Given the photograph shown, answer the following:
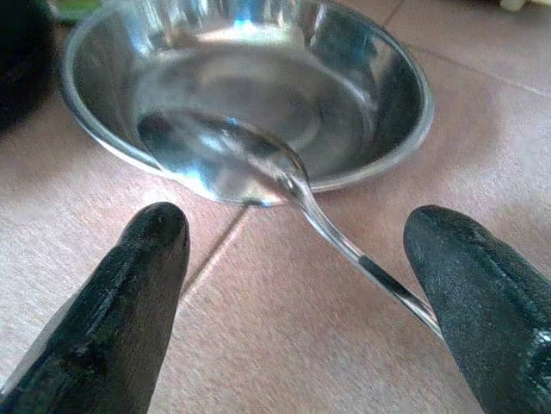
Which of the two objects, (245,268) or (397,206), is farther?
(397,206)

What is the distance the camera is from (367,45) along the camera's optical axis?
19.4cm

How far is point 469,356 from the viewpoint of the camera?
2.83 inches

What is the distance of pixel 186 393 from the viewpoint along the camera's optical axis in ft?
0.355

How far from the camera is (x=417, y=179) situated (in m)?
0.180

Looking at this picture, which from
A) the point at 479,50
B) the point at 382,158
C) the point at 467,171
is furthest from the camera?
the point at 479,50

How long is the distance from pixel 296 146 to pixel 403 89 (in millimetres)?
62

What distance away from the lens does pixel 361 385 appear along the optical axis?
0.117 m

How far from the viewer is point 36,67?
157 millimetres

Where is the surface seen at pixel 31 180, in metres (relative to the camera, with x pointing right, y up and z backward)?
(-0.105, 0.011, -0.147)

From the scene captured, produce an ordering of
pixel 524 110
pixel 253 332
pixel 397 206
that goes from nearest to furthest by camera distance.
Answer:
pixel 253 332
pixel 397 206
pixel 524 110

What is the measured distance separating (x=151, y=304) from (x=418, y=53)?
0.861 feet

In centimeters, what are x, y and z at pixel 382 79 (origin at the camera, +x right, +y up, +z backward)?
(5.7, 6.9, -18.9)

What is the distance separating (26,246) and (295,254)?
0.103m

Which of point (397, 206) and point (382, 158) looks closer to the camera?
point (382, 158)

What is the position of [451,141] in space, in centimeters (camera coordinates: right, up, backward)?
(10.1, 3.7, -20.1)

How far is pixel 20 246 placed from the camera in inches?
5.10

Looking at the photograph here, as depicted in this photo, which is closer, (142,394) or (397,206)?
(142,394)

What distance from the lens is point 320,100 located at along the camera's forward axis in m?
0.200

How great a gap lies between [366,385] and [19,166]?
6.51 inches

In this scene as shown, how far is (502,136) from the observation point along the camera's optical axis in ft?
0.695

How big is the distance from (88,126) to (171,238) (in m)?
0.075
